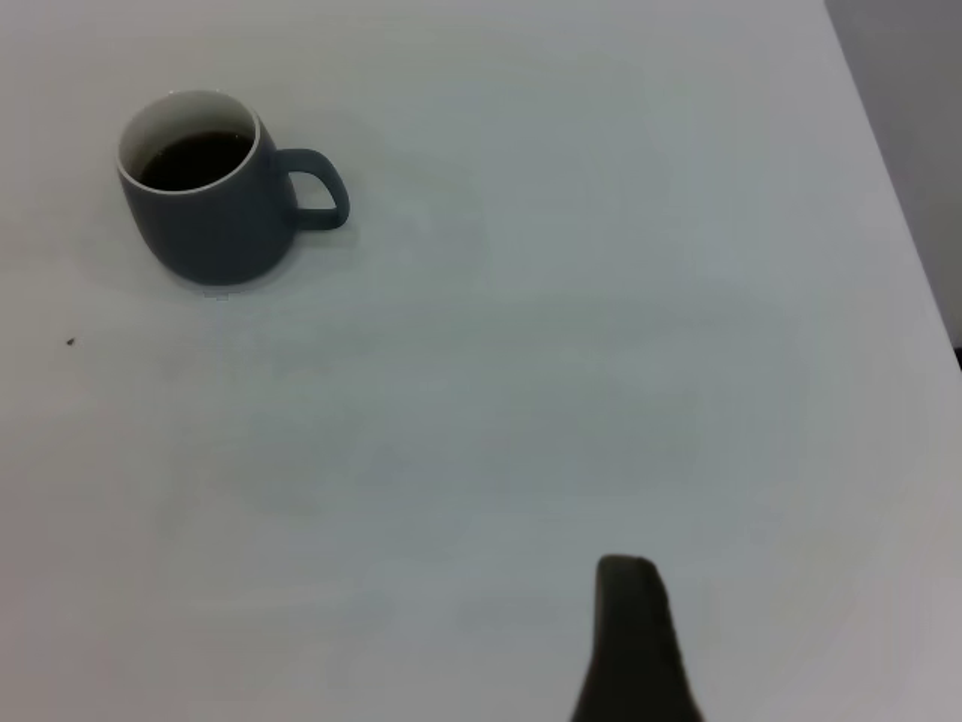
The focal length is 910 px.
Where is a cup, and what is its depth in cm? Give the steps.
Position in the image: (203, 226)
Endpoints: (170, 93), (277, 264)
Span in pixels = √((277 - 170)² + (264 - 93)²) = 202 px
Real span ≈ 11.9 cm
Depth = focal length · real span / span in pixels = 910 · 11.9 / 202 = 53.6 cm
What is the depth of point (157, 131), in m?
0.561
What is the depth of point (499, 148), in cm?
62.7
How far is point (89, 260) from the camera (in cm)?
58.1
